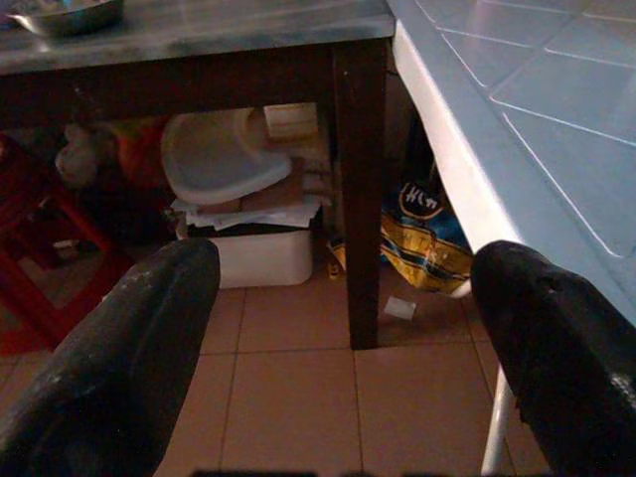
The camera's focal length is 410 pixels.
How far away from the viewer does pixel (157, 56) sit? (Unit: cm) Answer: Maybe 42.2 cm.
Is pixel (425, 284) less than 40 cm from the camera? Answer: no
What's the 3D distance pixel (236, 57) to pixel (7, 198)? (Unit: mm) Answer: approx 652 mm
